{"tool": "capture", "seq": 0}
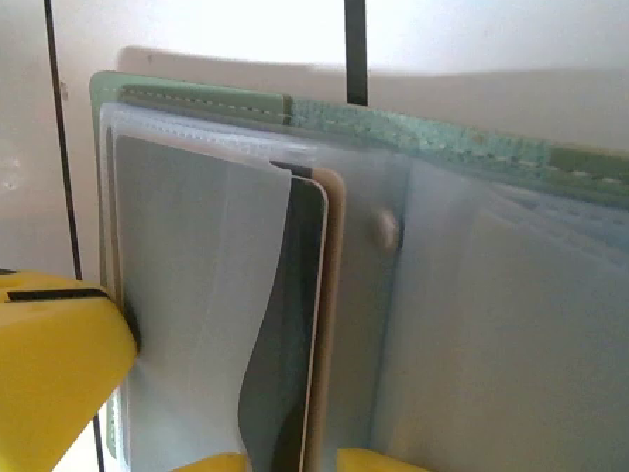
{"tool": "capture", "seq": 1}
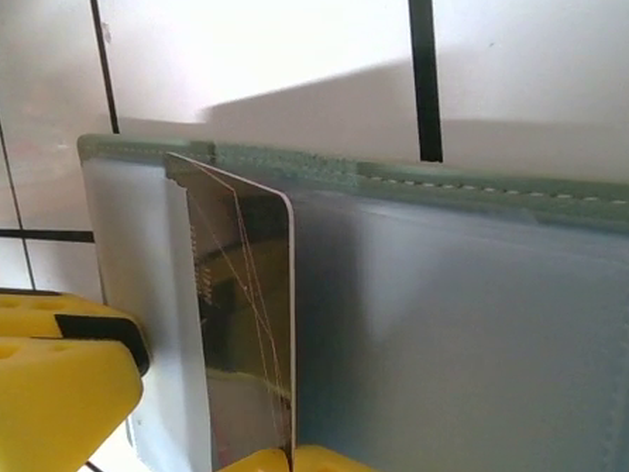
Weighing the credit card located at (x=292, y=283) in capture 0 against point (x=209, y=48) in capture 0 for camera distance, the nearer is the credit card located at (x=292, y=283) in capture 0.
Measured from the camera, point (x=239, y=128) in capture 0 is 9.2 centimetres away.
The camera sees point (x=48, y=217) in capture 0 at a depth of 16.4 centimetres.
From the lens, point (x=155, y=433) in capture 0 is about 11.9 centimetres away.
